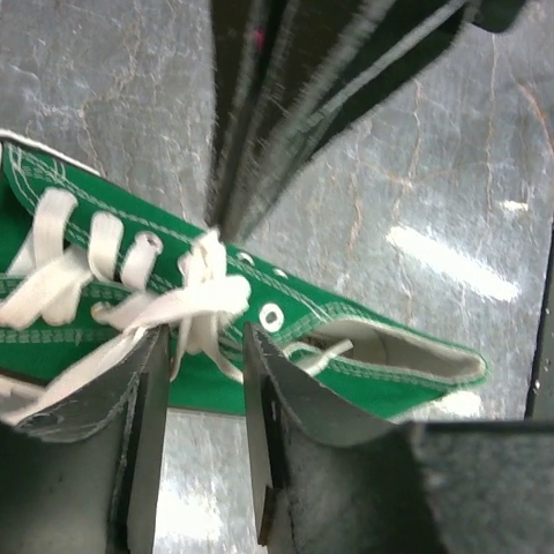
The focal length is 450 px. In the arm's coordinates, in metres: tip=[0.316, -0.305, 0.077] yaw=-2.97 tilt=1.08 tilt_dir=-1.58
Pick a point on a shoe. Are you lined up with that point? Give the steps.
Shoe: at (10, 268)
Going straight down, the gripper lands at: (205, 335)
Offset right in the image ≈ -0.062 m
Offset up in the image ≈ 0.022 m
Image right, in the arm's axes = (cos(yaw), sin(yaw)) = (cos(-2.97), sin(-2.97)) = (-0.985, -0.171)
Image up, in the arm's axes = (-sin(yaw), cos(yaw)) = (0.171, -0.985)
Move = offset right · image right + offset up · image up = -0.062 · (-0.985, -0.171) + 0.022 · (0.171, -0.985) = (0.065, -0.011) m
Goal = tip + move = (0.316, -0.305) + (0.065, -0.011) = (0.381, -0.316) m
Distance to move = √(0.065² + (-0.011)²) = 0.066 m
Lined up (within 0.02 m)? 0.066 ≥ 0.02, so no
